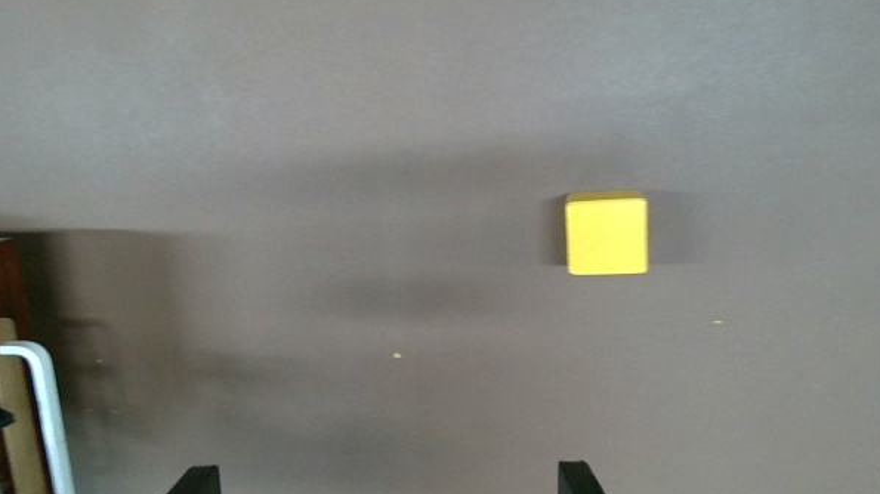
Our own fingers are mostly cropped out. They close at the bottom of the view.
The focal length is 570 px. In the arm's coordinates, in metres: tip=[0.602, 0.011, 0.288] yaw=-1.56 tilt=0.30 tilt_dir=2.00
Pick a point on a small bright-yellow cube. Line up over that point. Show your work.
Small bright-yellow cube: at (607, 222)
Going straight down, the gripper lands at: (513, 256)
Error right in the picture ~ 0.064 m
Error up in the picture ~ 0.035 m
Picture right, in the arm's axes = (cos(yaw), sin(yaw)) = (cos(-1.56), sin(-1.56)) = (0.011, -1.000)
Picture up, in the arm's axes = (-sin(yaw), cos(yaw)) = (1.000, 0.011)
Move = error right * picture right + error up * picture up = 0.064 * (0.011, -1.000) + 0.035 * (1.000, 0.011) = (0.036, -0.064) m
Goal = tip + move = (0.602, 0.011) + (0.036, -0.064) = (0.638, -0.053) m
Distance to move = sqrt(0.036**2 + (-0.064)**2) = 0.073 m
Lined up before moving (within 0.02 m)? 0.073 >= 0.02, so no
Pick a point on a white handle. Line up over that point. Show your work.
White handle: at (34, 352)
Going straight down, the gripper lands at: (513, 256)
Error right in the picture ~ -0.364 m
Error up in the picture ~ -0.074 m
Picture right, in the arm's axes = (cos(yaw), sin(yaw)) = (cos(-1.56), sin(-1.56)) = (0.011, -1.000)
Picture up, in the arm's axes = (-sin(yaw), cos(yaw)) = (1.000, 0.011)
Move = error right * picture right + error up * picture up = -0.364 * (0.011, -1.000) + (-0.074) * (1.000, 0.011) = (-0.078, 0.363) m
Goal = tip + move = (0.602, 0.011) + (-0.078, 0.363) = (0.524, 0.374) m
Distance to move = sqrt((-0.078)**2 + 0.363**2) = 0.371 m
Lined up before moving (within 0.02 m)? 0.371 >= 0.02, so no
